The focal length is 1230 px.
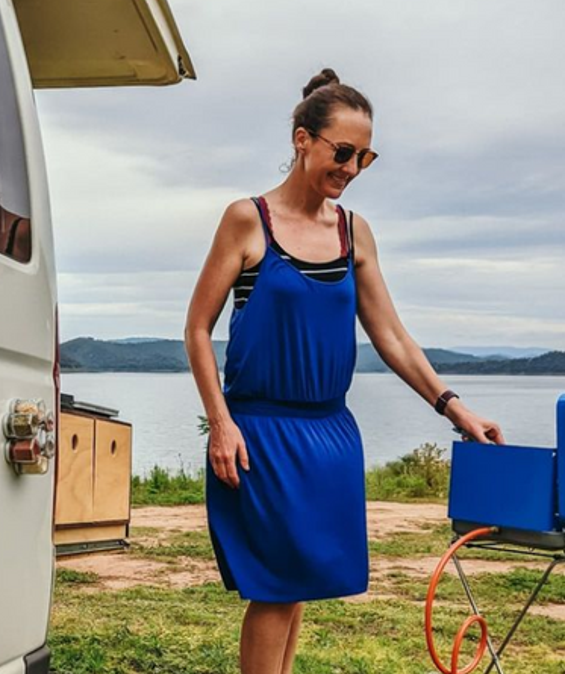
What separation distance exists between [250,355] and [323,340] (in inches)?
8.9

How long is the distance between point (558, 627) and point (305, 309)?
3358 mm

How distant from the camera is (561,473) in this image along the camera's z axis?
10.5 ft

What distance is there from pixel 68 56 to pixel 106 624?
2.85m

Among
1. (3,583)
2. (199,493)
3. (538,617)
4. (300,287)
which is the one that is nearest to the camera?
(3,583)

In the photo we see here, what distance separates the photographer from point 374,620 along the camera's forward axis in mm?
6379

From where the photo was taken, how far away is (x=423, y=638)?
5.92 metres

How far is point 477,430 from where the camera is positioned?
12.0ft

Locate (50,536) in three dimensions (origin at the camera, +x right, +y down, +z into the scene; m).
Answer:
(-0.51, 0.44, 2.71)

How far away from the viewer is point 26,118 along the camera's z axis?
107 inches

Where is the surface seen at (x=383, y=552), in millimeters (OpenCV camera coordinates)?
(745, 1579, 9006)

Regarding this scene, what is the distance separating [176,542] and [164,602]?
2.36 m

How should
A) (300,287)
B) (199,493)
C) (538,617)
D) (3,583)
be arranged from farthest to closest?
(199,493)
(538,617)
(300,287)
(3,583)

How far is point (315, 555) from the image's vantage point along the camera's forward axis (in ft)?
12.2

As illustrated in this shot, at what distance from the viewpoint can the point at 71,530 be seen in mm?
7060

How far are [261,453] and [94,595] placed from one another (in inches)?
140

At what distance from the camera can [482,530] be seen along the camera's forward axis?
134 inches

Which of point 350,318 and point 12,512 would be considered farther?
point 350,318

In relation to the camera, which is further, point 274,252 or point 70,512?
point 70,512

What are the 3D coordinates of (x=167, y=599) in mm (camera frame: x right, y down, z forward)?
(-649, 1478, 6906)

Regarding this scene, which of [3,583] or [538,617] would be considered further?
[538,617]

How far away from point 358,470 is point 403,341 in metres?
0.51

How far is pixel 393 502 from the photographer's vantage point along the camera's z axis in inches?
504
